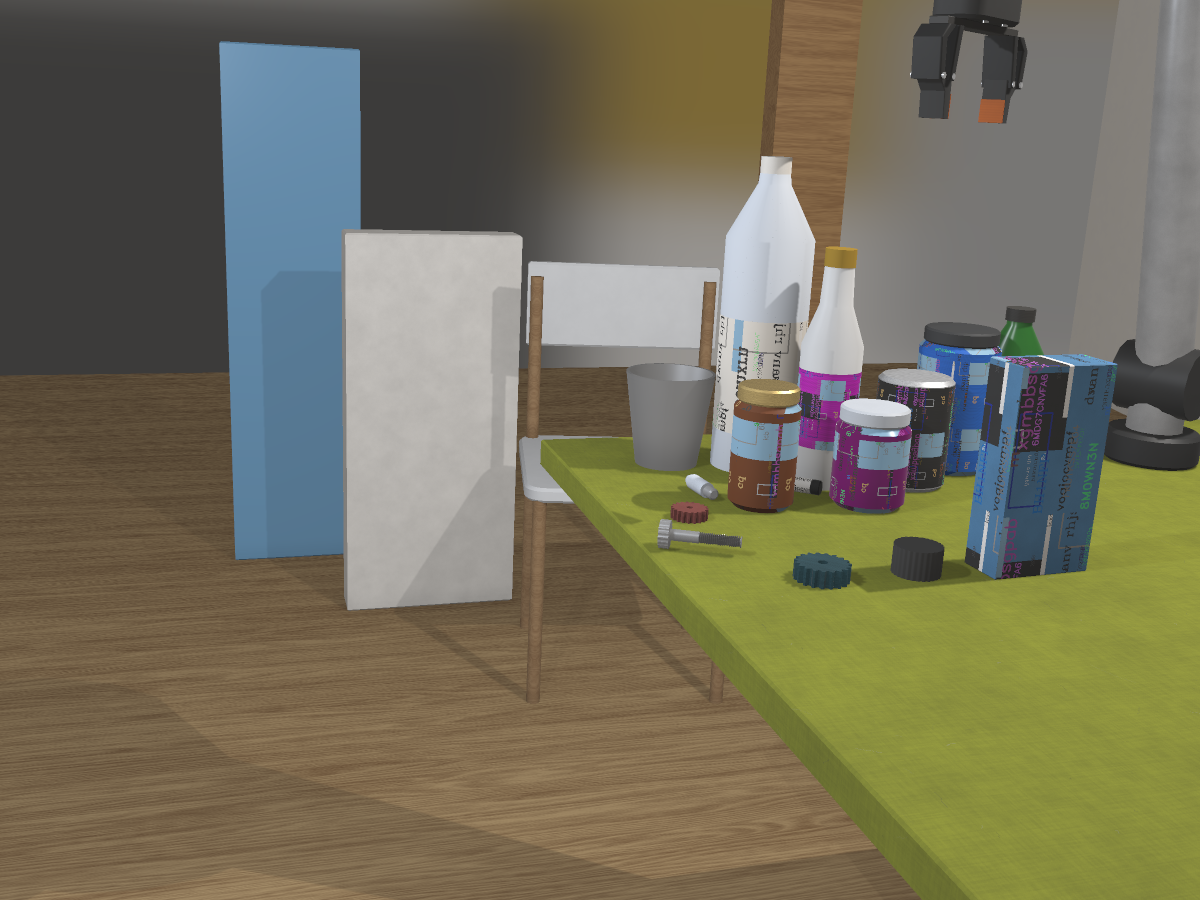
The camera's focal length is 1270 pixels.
estimated depth of the cup at [668, 413] ... 1.26 m
3D dist the plug at [701, 486] to the surface at [520, 681] ... 1.59 m
range to the plug at [701, 486] ... 1.19 m
the surface at [1029, 566] observed depth ... 1.03 m
which farther the surface at [470, 330] vs the surface at [1194, 215] ... the surface at [470, 330]
sensor-to-surface at [520, 681] distance ... 2.69 m
sensor-to-surface at [694, 419] distance ... 1.27 m
